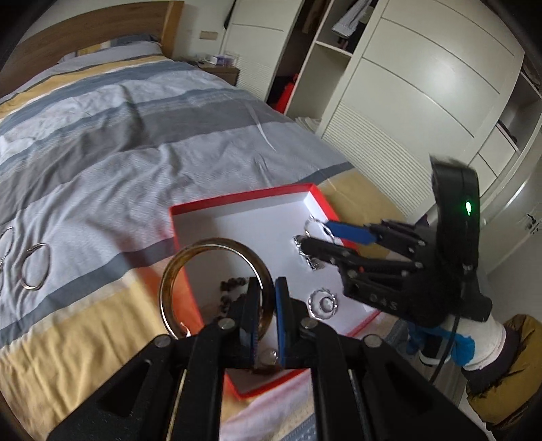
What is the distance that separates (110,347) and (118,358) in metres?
0.013

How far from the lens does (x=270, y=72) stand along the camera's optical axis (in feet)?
3.816

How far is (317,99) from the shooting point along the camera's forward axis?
133.1cm

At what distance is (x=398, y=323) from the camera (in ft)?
0.757

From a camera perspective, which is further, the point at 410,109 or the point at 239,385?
the point at 410,109

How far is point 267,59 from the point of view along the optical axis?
1.118 meters

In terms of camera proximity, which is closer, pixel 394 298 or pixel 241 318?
pixel 241 318

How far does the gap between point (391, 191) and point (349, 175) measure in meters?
0.736

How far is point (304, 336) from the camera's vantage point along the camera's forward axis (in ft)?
0.241

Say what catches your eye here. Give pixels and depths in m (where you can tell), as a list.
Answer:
- golden-brown bangle (188, 255)
- striped duvet (136, 136): 0.301 m

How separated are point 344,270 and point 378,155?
1034 mm

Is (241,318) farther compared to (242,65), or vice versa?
(242,65)

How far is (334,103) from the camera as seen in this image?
3.207 ft

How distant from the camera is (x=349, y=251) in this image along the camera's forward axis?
0.520 ft

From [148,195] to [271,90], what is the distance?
144.9 centimetres

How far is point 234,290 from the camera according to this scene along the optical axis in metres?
0.214

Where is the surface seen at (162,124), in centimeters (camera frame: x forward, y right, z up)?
(35.1, -21.9, 21.4)

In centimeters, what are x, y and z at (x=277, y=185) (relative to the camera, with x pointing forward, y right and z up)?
(32.7, 1.5, 6.9)
